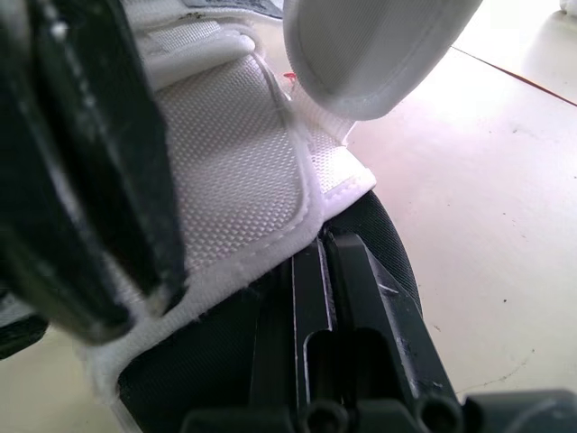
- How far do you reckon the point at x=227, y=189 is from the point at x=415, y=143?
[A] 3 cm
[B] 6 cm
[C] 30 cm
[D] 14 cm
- D
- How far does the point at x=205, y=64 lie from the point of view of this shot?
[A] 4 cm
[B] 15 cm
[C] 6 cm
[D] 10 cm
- D
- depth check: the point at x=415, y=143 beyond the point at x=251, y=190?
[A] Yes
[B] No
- A
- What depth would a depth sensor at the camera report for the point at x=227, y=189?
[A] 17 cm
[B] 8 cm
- B
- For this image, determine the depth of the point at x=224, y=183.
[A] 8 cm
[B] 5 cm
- A
